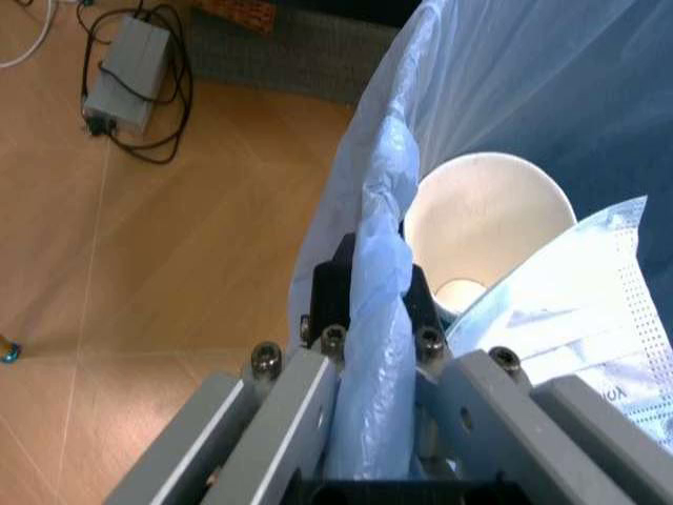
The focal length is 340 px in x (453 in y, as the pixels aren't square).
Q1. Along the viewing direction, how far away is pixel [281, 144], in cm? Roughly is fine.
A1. Somewhere near 102 cm.

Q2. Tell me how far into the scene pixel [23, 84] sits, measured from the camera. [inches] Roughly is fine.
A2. The camera is 34 in from pixel [23, 84].

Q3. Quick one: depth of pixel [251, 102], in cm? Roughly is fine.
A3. Somewhere near 103 cm.

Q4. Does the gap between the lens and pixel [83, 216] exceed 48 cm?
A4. Yes.

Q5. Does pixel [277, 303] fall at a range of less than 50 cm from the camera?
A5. No.

